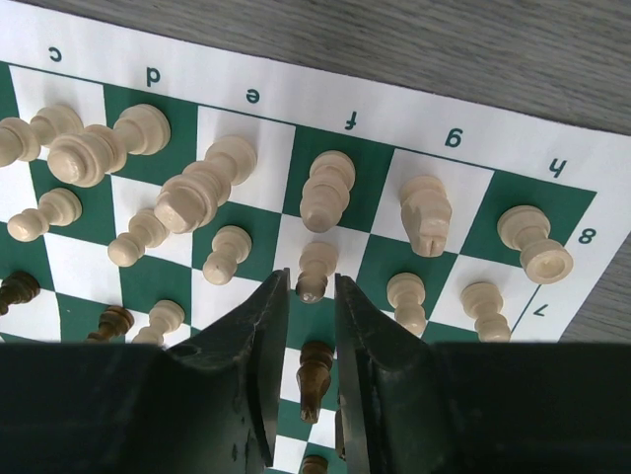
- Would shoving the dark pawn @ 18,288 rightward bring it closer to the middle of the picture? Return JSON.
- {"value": "yes"}
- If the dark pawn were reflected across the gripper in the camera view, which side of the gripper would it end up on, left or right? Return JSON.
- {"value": "right"}
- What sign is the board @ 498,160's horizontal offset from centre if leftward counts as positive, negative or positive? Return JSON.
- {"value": "negative"}
